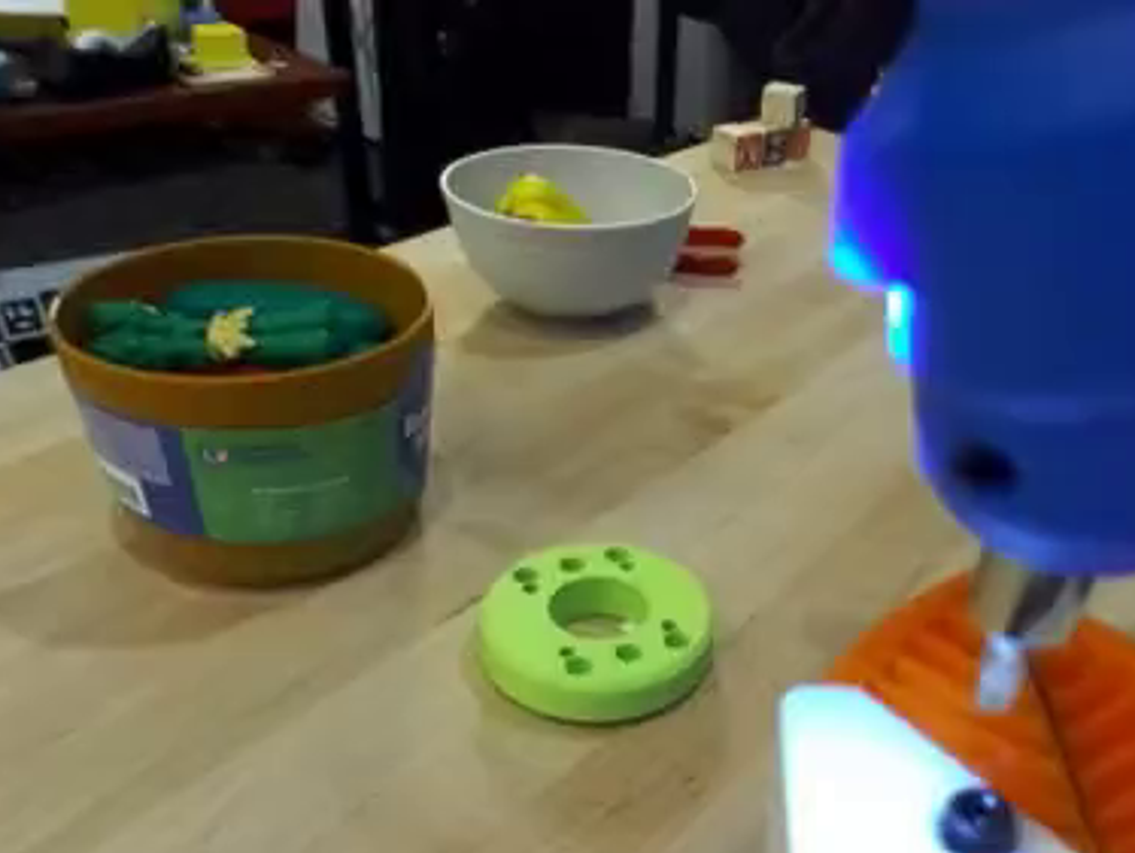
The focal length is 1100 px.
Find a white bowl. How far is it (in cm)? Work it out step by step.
Position in the image: (559, 268)
Endpoints: (456, 230), (684, 230)
Size in pixels = 684 - 456 = 228 px
Real size ≈ 12.8 cm
Depth = focal length × real size / size in pixels = 1100 × 12.8 / 228 = 61.8 cm
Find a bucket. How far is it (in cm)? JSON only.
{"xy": [262, 465], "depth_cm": 40.2}
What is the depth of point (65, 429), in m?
0.528
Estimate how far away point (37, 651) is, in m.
0.405
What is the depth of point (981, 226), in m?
0.085
